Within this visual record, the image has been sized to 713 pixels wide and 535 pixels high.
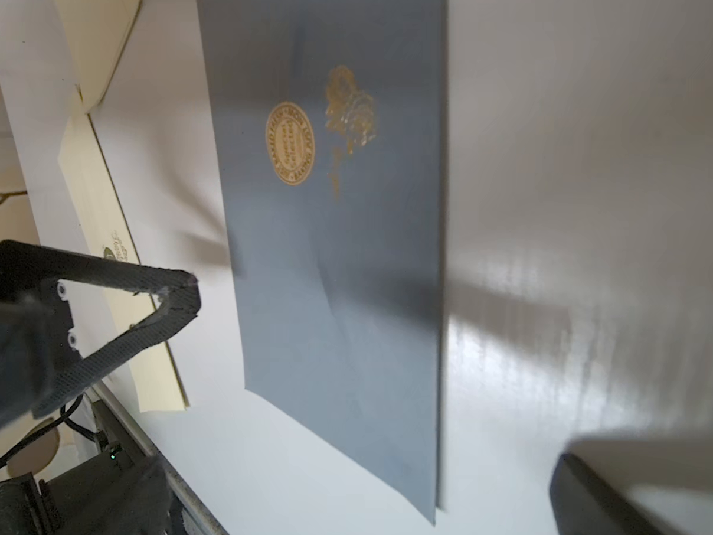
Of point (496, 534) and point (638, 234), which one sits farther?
point (496, 534)

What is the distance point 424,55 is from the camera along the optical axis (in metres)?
0.096

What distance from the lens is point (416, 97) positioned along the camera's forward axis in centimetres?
10.1

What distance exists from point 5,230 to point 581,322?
0.694 meters

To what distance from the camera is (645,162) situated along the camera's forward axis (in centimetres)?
7.3

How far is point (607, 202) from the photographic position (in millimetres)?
79

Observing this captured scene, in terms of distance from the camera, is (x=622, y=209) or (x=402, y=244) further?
(x=402, y=244)

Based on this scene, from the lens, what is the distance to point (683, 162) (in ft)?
0.229

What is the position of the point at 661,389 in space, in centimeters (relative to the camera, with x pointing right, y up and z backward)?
(6.1, -2.3, -8.1)

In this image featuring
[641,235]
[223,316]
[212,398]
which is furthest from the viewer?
[212,398]

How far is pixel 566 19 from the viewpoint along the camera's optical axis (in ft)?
0.249

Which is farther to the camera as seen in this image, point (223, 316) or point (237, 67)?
point (223, 316)

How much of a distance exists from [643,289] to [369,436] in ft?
0.330

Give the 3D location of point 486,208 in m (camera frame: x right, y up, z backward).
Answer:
(0.032, 0.014, -0.096)

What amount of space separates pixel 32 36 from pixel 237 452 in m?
0.357

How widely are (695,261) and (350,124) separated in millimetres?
87

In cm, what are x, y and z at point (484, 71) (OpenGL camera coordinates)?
(2.9, 4.1, -8.8)

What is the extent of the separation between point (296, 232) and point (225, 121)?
0.180ft

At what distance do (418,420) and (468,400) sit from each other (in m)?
0.021

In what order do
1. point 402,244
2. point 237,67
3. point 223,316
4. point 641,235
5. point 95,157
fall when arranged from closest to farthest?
point 641,235, point 402,244, point 237,67, point 223,316, point 95,157

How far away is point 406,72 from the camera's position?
0.331 ft

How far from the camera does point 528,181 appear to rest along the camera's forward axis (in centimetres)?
8.8

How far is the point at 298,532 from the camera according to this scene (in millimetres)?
203
